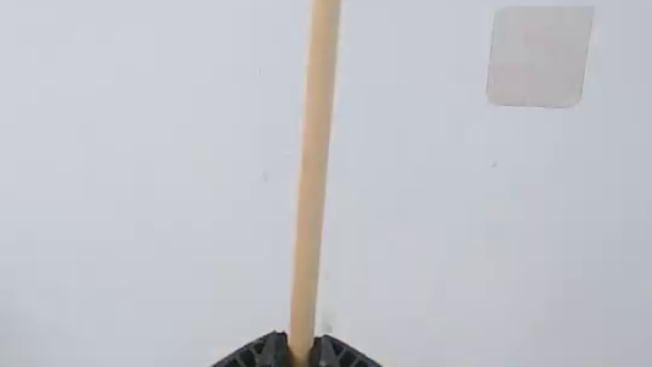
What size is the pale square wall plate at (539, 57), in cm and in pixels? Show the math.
Actual span ~ 5.7 cm
Edges: (535, 106), (542, 7)
Apparent span = sqrt((542 - 535)**2 + (106 - 7)**2) = 99 px
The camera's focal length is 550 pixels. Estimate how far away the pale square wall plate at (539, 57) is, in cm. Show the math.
Distance from the camera = focal length * actual span / apparent span = 550 * 5.7 / 99 = 31.7 cm
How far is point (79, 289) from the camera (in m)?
0.474
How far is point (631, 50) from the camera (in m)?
0.320
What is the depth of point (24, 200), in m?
0.469
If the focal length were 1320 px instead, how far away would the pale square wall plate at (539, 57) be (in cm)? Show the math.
Distance from the camera = focal length * actual span / apparent span = 1320 * 5.7 / 99 = 76.0 cm
